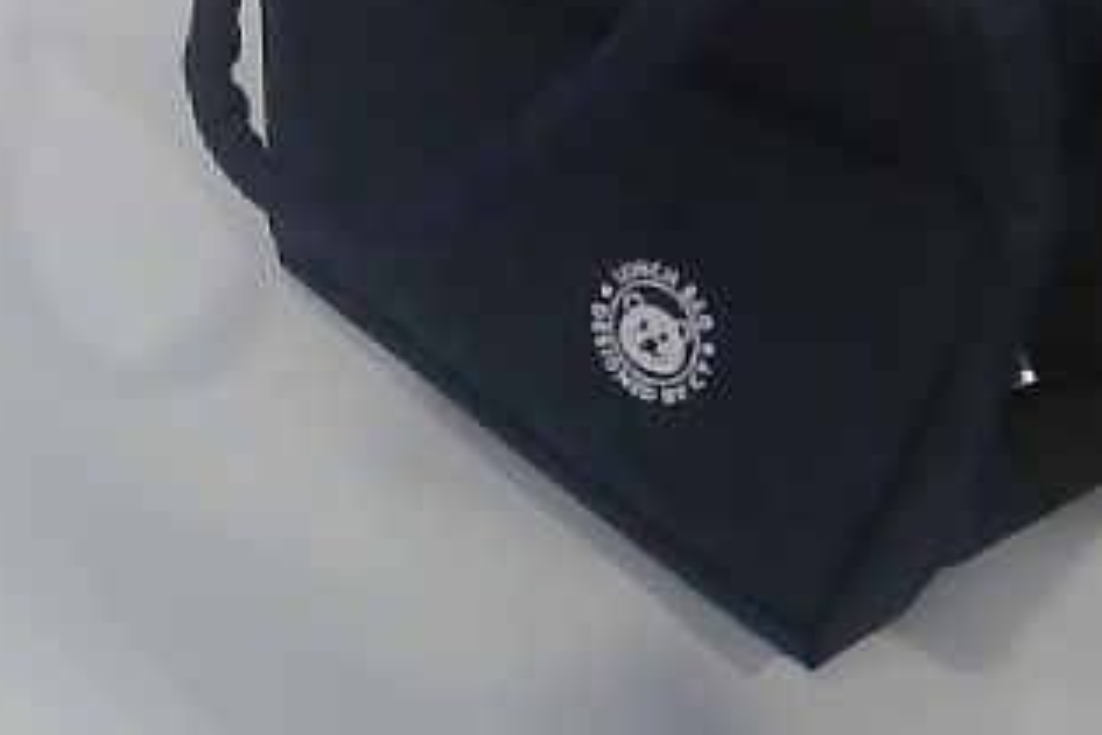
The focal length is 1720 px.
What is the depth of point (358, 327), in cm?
49.3
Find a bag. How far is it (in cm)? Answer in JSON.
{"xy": [715, 89], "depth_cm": 32.4}
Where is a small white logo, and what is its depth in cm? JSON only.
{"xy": [652, 323], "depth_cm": 37.9}
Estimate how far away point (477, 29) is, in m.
0.367
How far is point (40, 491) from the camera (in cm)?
46.0
